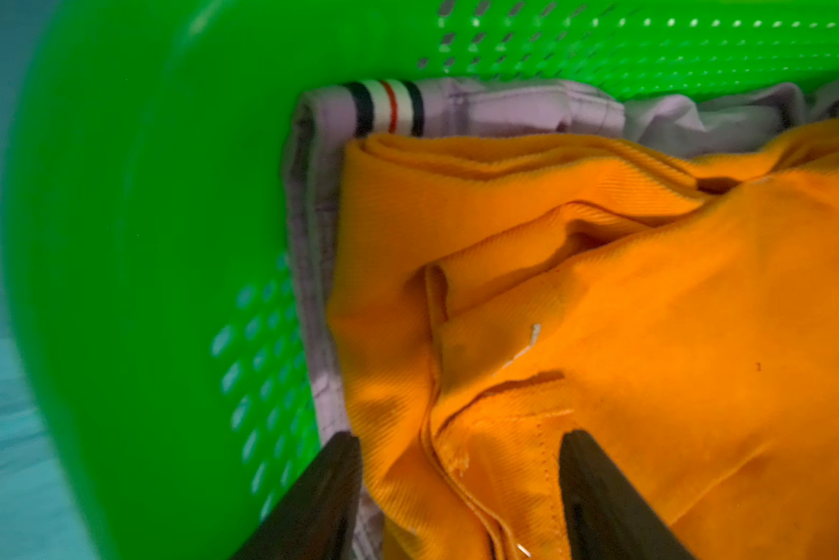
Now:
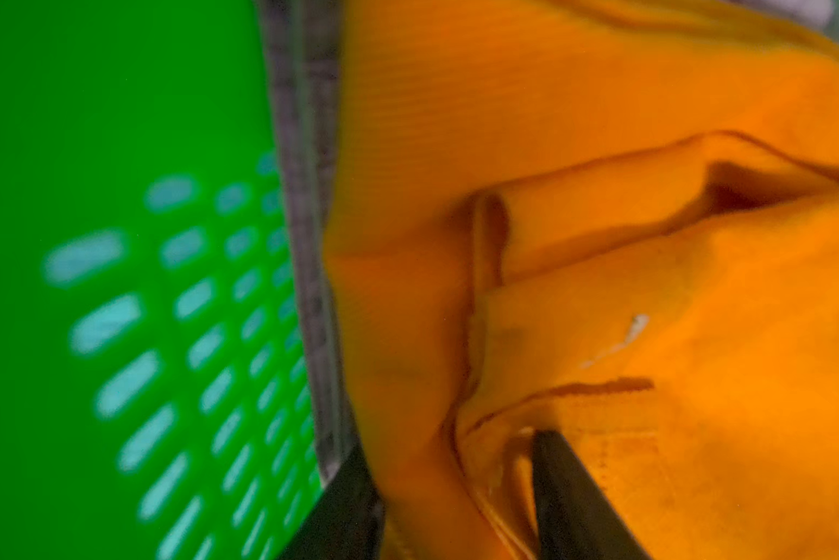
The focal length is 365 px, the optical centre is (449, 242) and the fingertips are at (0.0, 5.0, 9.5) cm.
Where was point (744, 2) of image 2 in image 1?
[567, 129]
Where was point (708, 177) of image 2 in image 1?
[570, 230]
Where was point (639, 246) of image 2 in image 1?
[530, 281]
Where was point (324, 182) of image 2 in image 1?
[324, 271]
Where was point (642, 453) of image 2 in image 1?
[565, 427]
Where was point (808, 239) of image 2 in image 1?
[630, 262]
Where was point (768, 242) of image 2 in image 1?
[607, 267]
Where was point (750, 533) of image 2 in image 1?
[644, 469]
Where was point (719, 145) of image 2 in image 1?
[571, 210]
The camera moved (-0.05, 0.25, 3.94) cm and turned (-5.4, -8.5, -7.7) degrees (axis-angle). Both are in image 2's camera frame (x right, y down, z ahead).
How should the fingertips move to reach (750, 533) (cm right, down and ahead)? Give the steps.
Same point in image 1: (644, 469)
Lens distortion: small
Corrected for the turn = (644, 469) rotated by (5.4, 8.5, 7.7) degrees = (673, 469)
Disparity in x = 673 - 750 = -77 px
Pixels from centre = 673 - 449 = 224 px
Depth = (focal length × move right - pixels from centre × move ahead) / disparity = (365 × (-0.05) - 224 × 3.94) / (-77) = (-18.25 - 882.56) / (-77) = -900.81 / (-77) = 11.7 cm
Right of the camera ≈ 9.7 cm
Down from the camera ≈ 8.7 cm
Offset = (right, down, depth) - fingertips = (9.7, 8.7, 11.7) - (0.0, 5.0, 9.5) = (9.7, 3.7, 2.2) cm
Would the fingertips close on that exact spot? no
